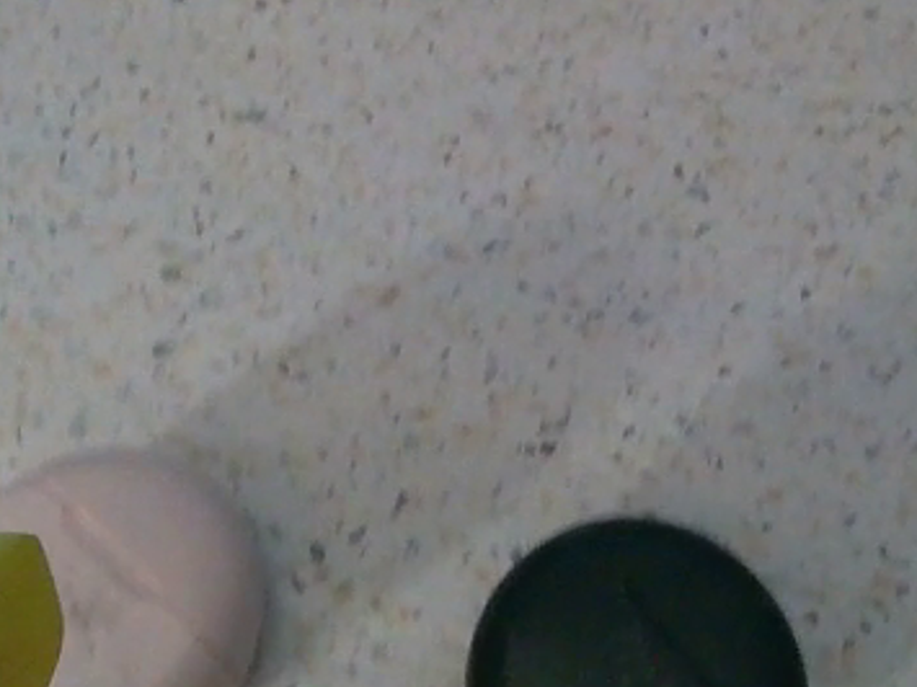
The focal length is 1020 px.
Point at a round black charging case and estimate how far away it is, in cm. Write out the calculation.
Position in the image: (639, 677)
Endpoints: (468, 667), (804, 667)
Apparent size = 804 − 468 = 336 px
Real size ≈ 4.8 cm
Distance from the camera = focal length × real size ÷ apparent size = 1020 × 4.8 ÷ 336 = 14.6 cm
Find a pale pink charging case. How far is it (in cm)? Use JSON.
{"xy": [135, 600], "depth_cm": 14.4}
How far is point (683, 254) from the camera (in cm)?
21.1
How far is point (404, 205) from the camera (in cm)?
21.5
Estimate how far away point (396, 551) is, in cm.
16.8
